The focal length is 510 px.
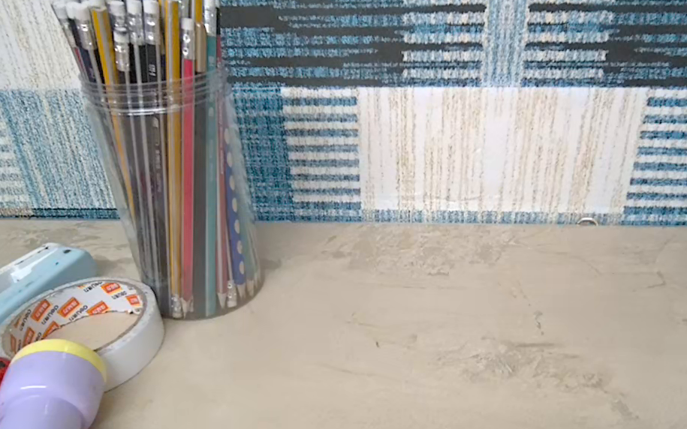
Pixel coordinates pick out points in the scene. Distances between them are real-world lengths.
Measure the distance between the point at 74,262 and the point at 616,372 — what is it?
0.381 metres

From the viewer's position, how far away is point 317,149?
0.497m

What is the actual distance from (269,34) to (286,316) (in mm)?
238

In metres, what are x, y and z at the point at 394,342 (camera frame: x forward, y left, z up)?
(0.324, -0.034, -0.079)

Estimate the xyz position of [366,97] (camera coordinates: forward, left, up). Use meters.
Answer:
(0.473, -0.024, 0.096)

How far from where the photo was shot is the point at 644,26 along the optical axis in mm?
417

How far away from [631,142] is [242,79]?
14.02 inches

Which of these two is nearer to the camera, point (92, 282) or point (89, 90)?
point (89, 90)

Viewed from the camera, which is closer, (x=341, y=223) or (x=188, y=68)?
(x=188, y=68)

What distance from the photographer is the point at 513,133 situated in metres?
0.463

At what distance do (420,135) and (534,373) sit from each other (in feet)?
0.814

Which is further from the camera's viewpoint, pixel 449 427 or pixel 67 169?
pixel 67 169

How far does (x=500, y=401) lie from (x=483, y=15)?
30.1 centimetres

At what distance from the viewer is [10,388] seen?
0.262 m

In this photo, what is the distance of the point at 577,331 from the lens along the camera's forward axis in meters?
0.320

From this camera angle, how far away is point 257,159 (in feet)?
1.669

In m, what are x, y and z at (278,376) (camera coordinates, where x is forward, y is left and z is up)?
(0.307, 0.039, -0.093)

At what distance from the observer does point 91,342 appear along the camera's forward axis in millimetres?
351

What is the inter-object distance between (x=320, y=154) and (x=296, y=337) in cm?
20.6

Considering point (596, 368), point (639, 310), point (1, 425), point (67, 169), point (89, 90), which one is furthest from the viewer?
point (67, 169)

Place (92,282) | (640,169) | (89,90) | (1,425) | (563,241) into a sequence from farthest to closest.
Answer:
1. (640,169)
2. (563,241)
3. (92,282)
4. (89,90)
5. (1,425)

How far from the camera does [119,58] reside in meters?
0.294

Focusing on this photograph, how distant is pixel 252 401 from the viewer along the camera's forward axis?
289 mm
